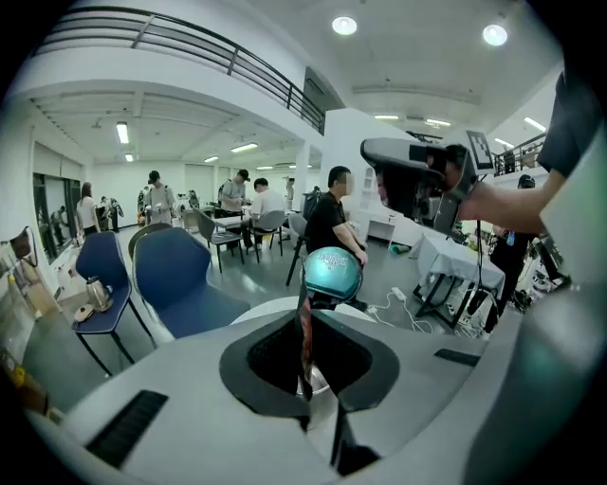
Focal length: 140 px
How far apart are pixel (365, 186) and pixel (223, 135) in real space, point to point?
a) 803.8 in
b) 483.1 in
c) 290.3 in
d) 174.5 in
d) 174.5 in
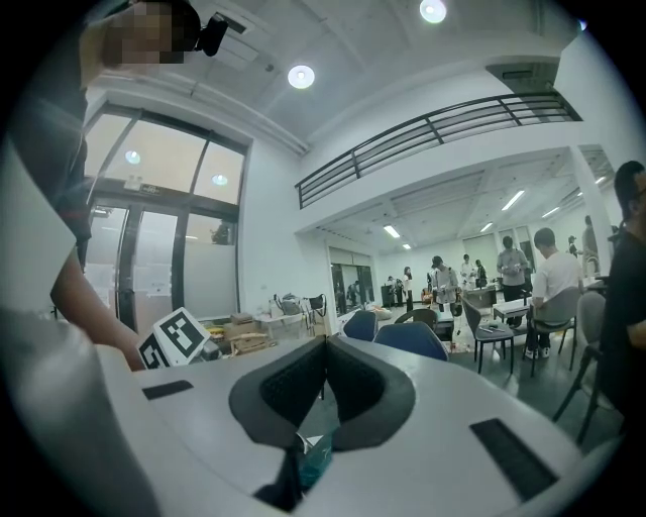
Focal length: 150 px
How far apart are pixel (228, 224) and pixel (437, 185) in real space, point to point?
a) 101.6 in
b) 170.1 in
b) 170.1 in
